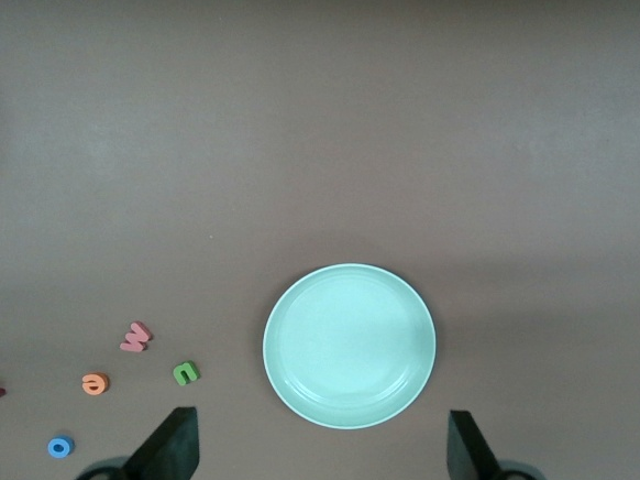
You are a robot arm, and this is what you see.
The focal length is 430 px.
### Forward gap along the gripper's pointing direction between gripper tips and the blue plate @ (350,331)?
339 mm

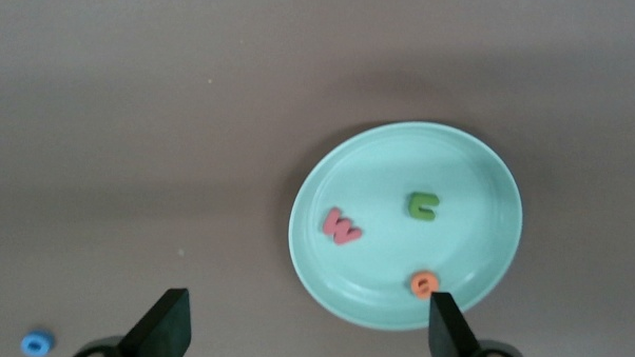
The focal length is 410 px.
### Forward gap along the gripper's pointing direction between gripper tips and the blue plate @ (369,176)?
188 mm

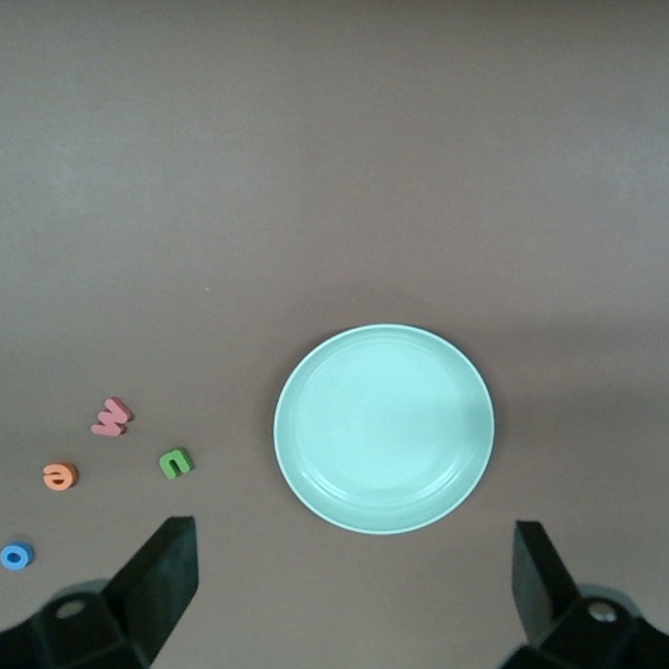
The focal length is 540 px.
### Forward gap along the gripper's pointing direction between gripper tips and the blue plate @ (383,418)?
339 mm

